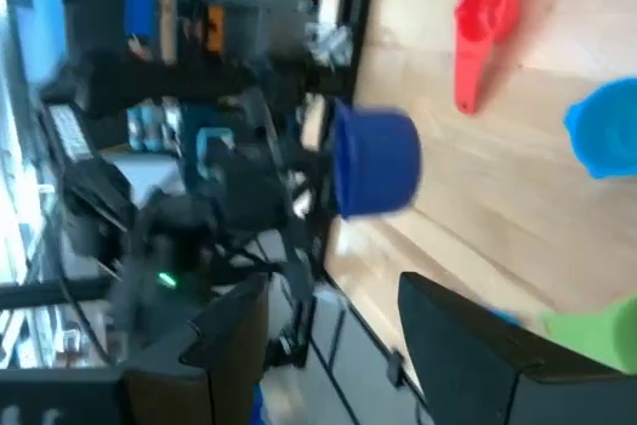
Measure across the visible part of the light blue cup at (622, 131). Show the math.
True size ≈ 6.6 cm
Edge pixels: (621, 79), (624, 175)
Size in the image = √((624 - 621)² + (175 - 79)²) = 96 px
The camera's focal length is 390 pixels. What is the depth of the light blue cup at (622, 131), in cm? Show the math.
Depth = focal length × true size / size in the image = 390 × 6.6 / 96 = 26.8 cm
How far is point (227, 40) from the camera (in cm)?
351.3
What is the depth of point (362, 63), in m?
0.630
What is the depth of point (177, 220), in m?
0.326
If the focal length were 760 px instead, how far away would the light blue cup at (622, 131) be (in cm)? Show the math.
Depth = focal length × true size / size in the image = 760 × 6.6 / 96 = 52.2 cm
